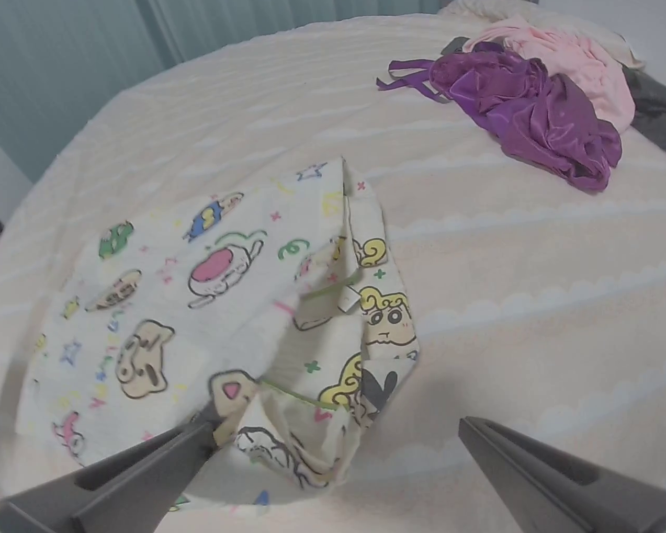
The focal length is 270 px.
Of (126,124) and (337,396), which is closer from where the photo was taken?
(337,396)

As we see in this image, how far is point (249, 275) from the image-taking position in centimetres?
16.4

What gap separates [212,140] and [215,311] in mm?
303

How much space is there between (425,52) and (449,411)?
0.648m

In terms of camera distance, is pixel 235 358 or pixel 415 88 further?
pixel 415 88

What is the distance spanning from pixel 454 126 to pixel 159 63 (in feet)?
5.243

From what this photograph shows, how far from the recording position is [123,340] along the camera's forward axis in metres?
0.143

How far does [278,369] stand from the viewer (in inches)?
5.13

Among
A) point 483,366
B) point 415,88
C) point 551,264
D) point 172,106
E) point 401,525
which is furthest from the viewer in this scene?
point 172,106

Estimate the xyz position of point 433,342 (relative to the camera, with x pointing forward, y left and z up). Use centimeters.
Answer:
(15.3, -6.1, -4.5)

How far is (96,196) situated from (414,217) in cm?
47.2

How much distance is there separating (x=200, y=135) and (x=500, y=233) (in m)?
0.422

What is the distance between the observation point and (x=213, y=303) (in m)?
0.154

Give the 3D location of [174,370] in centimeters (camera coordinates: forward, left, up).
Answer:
(12.9, 8.8, -5.6)

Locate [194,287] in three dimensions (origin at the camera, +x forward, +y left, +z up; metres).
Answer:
(0.161, 0.088, -0.013)

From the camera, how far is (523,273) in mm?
170

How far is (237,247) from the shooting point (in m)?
0.175

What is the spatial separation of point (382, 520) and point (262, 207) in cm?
21.0

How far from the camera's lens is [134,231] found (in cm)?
22.6

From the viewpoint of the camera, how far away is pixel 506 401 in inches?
4.93

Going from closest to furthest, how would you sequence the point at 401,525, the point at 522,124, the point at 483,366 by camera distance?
the point at 401,525 → the point at 483,366 → the point at 522,124

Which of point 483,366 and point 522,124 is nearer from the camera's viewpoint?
point 483,366

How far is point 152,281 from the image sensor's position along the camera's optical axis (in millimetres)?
174
